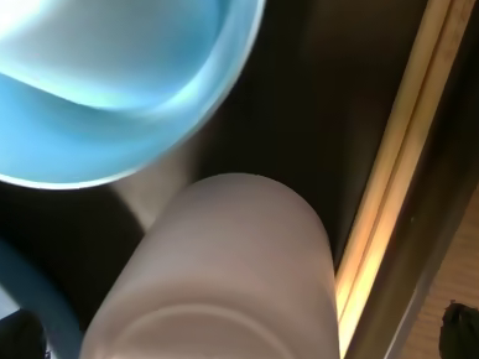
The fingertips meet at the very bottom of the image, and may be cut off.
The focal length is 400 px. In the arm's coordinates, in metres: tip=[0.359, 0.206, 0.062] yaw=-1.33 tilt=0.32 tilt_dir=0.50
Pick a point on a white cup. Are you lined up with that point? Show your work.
White cup: at (214, 297)
Going straight down, the gripper lands at: (233, 342)
Offset right in the image: about -0.002 m
Offset up in the image: about 0.016 m
Image right, in the arm's axes = (cos(yaw), sin(yaw)) = (cos(-1.33), sin(-1.33)) = (0.238, -0.971)
Image up, in the arm's axes = (-sin(yaw), cos(yaw)) = (0.971, 0.238)
Move = offset right * image right + offset up * image up = -0.002 * (0.238, -0.971) + 0.016 * (0.971, 0.238) = (0.015, 0.006) m
New position = tip + move = (0.359, 0.206) + (0.015, 0.006) = (0.374, 0.212) m
Length of the move = sqrt(0.015^2 + 0.006^2) = 0.016 m
Lined up (within 0.02 m)? 0.016 < 0.02, so yes
